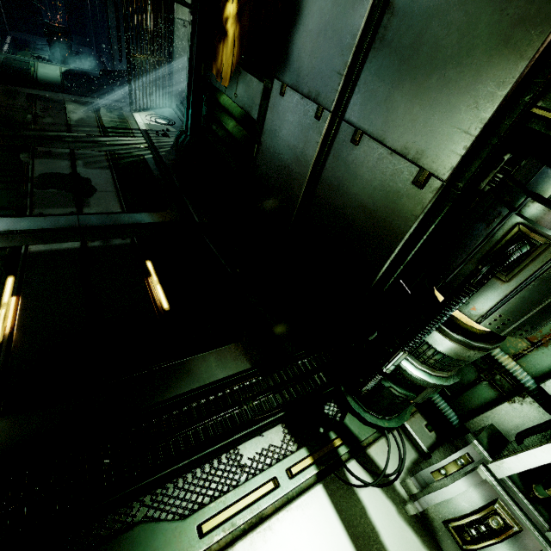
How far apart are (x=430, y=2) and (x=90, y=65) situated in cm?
1482

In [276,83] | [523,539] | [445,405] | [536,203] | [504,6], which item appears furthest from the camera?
[276,83]

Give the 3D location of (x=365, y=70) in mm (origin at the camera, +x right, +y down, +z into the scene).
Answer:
(990, -2259, 3031)

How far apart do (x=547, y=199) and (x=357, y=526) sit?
2615 mm

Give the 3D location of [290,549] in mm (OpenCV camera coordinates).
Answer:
(109, 1979, 1988)

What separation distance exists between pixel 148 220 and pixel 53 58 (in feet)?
38.0

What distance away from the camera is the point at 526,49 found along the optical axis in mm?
1950

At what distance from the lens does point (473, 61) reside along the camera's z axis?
221cm

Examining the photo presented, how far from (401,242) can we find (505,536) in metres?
2.42

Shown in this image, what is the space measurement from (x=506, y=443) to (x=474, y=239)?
184 cm

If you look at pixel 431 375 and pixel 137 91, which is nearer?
pixel 431 375

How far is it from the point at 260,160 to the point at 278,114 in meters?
0.89

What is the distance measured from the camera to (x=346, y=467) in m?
2.45

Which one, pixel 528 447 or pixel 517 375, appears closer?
pixel 528 447

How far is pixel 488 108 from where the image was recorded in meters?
2.18

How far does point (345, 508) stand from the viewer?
7.40 feet

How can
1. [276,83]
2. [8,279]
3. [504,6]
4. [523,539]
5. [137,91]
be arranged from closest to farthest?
[523,539] < [504,6] < [8,279] < [276,83] < [137,91]

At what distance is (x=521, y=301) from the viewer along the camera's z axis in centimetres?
156

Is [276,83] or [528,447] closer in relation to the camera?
[528,447]

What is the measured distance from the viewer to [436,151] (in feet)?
8.38

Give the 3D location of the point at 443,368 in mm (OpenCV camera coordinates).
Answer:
(1316, 724, 2154)

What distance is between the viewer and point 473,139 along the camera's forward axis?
229 cm

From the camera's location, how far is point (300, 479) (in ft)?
7.47
